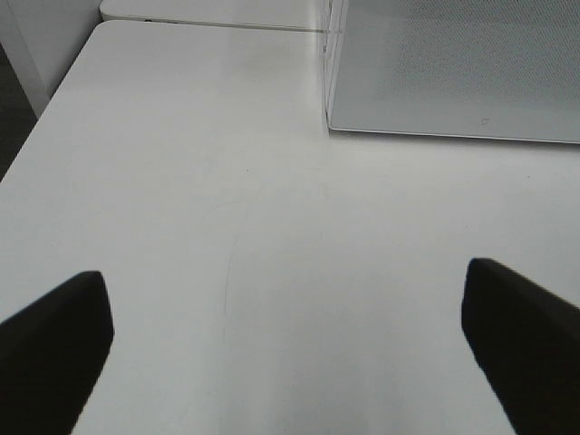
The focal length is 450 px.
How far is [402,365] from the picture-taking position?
1.170 feet

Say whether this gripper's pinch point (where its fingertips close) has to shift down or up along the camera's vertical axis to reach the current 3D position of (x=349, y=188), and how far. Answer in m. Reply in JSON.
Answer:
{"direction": "up", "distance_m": 0.041}

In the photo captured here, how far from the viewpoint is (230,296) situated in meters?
0.388

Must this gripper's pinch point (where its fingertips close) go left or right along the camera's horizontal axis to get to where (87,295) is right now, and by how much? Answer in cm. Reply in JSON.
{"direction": "left", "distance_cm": 4.8}

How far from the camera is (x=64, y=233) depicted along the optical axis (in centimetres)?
42.5

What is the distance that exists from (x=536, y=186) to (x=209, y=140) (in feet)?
1.208

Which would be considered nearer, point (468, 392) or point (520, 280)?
point (520, 280)

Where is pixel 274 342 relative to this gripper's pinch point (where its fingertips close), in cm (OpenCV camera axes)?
(-1.1, 8.5, 24.3)

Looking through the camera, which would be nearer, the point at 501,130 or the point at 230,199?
the point at 230,199

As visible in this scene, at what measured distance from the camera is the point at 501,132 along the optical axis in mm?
514

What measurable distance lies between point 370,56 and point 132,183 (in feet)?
0.900

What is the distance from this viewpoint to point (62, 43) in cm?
60.3

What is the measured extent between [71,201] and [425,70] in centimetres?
37.9

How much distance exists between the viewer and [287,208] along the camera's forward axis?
458 mm

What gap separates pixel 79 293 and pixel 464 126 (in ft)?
1.592

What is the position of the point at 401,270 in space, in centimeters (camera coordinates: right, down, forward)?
(10.5, 6.7, 41.5)

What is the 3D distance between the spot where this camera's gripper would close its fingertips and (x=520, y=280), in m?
0.057

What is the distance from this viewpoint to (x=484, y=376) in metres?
0.355

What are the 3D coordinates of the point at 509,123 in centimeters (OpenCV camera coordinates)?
(24.7, -8.3, 50.3)

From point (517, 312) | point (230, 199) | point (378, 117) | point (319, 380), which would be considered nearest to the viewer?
point (517, 312)

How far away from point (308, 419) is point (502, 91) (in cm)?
37.1

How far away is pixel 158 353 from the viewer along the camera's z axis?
35.3 centimetres

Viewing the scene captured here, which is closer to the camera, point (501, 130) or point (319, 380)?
point (319, 380)

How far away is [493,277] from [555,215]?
1.403ft

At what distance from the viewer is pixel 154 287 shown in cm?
39.1

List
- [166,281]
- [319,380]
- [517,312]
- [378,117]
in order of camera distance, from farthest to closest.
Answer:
[378,117] → [166,281] → [319,380] → [517,312]

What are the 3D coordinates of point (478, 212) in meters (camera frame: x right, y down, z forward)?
(0.196, 0.015, 0.465)
